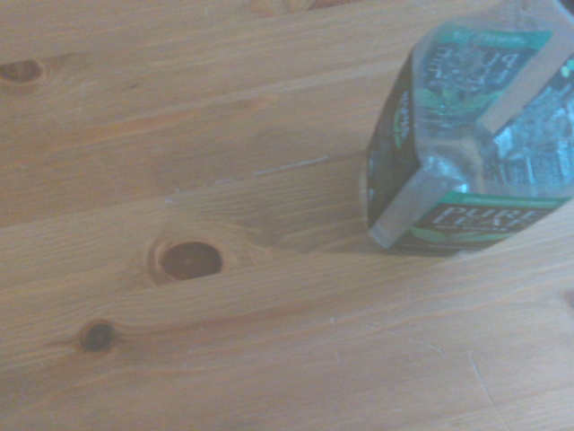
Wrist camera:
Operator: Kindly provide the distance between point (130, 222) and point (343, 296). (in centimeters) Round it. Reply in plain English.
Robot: That's roughly 12 cm.
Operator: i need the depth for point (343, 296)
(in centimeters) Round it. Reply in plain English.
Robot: About 28 cm.
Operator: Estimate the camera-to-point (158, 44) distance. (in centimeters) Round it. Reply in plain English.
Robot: Depth: 31 cm.
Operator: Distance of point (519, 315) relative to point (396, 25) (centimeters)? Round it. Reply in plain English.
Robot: ~18 cm
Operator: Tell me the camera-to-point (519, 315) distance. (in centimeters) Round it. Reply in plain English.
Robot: It's 28 cm away.
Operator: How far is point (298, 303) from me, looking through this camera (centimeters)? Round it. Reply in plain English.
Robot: Maybe 28 cm.
